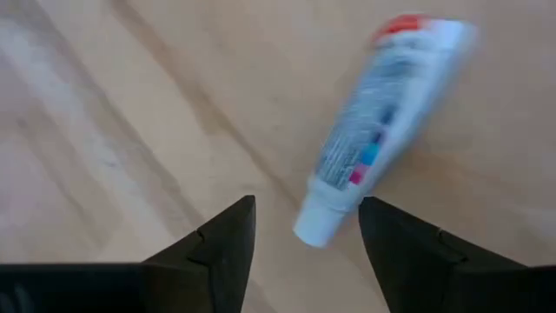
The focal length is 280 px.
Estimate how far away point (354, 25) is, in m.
0.12
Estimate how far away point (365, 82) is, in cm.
10.4
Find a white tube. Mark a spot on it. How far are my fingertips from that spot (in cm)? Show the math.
Where the fingertips would meet: at (307, 208), depth ≈ 10.9 cm
White tube: at (421, 43), depth ≈ 10.0 cm
Ahead = object depth - fingertip depth = 10.0 - 10.9 = -0.9 cm
Right of the fingertips ≈ 4.0 cm
Down from the fingertips ≈ -6.0 cm
Distance = sqrt(ahead^2 + right^2 + down^2) = sqrt((-0.9)^2 + 4.0^2 + (-6.0)^2) = 7.3 cm
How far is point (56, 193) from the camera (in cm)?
19.0
